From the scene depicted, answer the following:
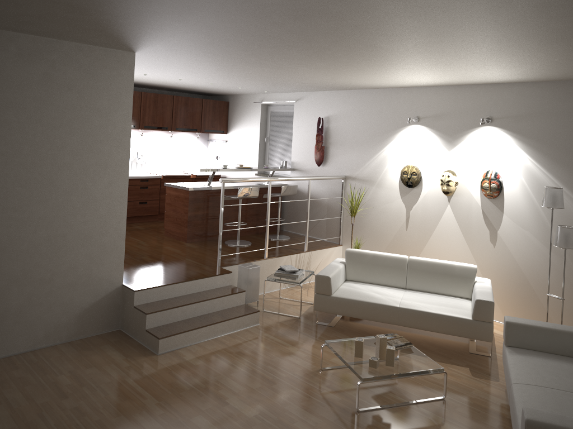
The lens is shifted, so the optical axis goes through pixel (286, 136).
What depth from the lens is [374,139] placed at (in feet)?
23.2

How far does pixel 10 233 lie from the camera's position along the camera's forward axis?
4.22 meters

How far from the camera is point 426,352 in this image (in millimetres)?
4776

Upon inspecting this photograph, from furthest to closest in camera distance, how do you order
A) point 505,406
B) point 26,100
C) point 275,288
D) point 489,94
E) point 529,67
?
point 275,288
point 489,94
point 529,67
point 26,100
point 505,406

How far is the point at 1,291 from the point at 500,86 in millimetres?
5565

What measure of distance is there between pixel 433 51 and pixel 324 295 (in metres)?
2.77

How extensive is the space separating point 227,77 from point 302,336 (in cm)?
345

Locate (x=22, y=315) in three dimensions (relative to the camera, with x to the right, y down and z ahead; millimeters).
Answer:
(-2320, 1577, 4308)

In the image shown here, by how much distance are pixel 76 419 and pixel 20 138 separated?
2.29m

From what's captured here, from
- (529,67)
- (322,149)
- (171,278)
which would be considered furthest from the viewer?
(322,149)

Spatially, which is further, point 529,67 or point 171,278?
point 171,278

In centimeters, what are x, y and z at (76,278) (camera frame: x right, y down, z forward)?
(-198, 135, 463)

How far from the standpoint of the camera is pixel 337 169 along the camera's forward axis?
753 centimetres

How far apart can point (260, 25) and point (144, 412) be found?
9.46ft

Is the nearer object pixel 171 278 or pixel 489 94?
pixel 171 278

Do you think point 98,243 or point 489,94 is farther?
point 489,94

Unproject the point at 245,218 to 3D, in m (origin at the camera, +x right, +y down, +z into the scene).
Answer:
(-0.64, 1.29, 7.73)

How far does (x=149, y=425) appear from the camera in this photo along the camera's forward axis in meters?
3.34

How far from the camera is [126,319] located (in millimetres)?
4870

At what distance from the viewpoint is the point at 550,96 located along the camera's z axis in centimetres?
541

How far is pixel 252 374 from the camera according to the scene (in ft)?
13.6

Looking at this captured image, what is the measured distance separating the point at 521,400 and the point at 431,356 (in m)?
1.55

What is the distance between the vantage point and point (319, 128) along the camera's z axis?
304 inches
